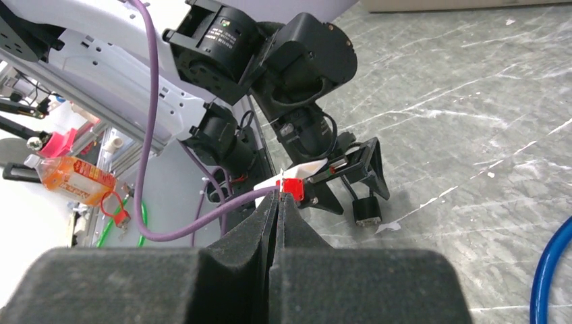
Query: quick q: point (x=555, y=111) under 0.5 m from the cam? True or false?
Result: true
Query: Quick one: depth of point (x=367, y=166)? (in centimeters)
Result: 29.2 cm
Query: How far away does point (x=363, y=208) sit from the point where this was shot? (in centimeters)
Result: 38.3 cm
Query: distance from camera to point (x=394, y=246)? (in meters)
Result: 0.357 m
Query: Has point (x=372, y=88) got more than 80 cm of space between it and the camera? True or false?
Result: false
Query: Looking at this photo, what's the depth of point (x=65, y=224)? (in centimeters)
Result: 273.2 cm
